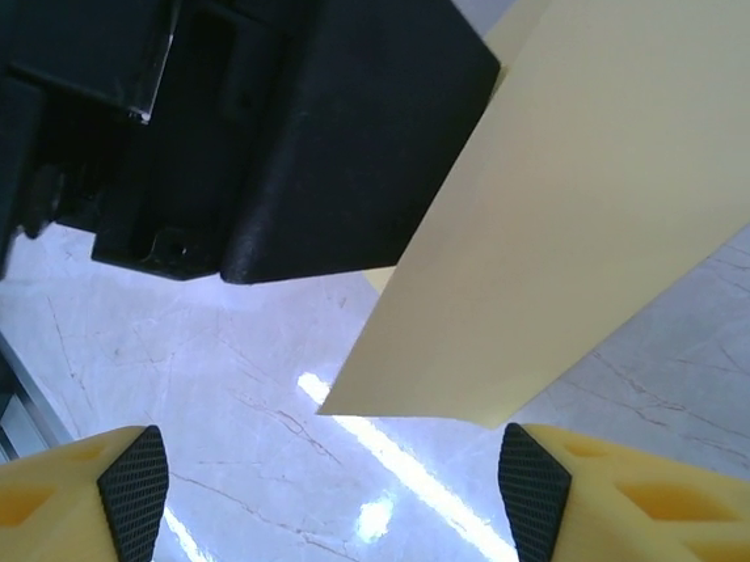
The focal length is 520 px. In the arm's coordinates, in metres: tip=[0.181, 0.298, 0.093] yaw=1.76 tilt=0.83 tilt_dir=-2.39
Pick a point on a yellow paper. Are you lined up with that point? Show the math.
Yellow paper: at (597, 182)
Going straight down, the gripper lands at: (465, 414)
Gap right in the picture ≈ 0.045 m
Gap up in the picture ≈ 0.069 m
Picture right, in the arm's axes = (cos(yaw), sin(yaw)) = (cos(1.76), sin(1.76)) = (-0.188, 0.982)
Picture up, in the arm's axes = (-sin(yaw), cos(yaw)) = (-0.982, -0.188)
Move = gap right × picture right + gap up × picture up = 0.045 × (-0.188, 0.982) + 0.069 × (-0.982, -0.188) = (-0.076, 0.031) m
New position = tip + move = (0.181, 0.298) + (-0.076, 0.031) = (0.105, 0.329) m
Length of the move = √((-0.076)² + 0.031²) = 0.082 m
Lined up (within 0.02 m)? 0.082 ≥ 0.02, so no
